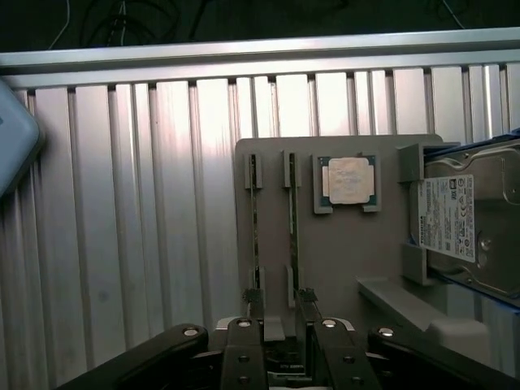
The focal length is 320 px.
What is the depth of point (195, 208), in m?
0.319
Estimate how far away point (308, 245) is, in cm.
31.2
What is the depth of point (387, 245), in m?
0.314
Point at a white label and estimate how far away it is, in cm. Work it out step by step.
Position in the image: (447, 223)
Endpoints: (445, 177), (447, 254)
Apparent span = sqrt((447 - 445)^2 + (254 - 177)^2) = 77 px
Physical span: about 6.0 cm
Distance = focal length * physical span / apparent span = 320 * 6.0 / 77 = 24.9 cm
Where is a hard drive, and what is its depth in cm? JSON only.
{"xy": [465, 211], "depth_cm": 22.7}
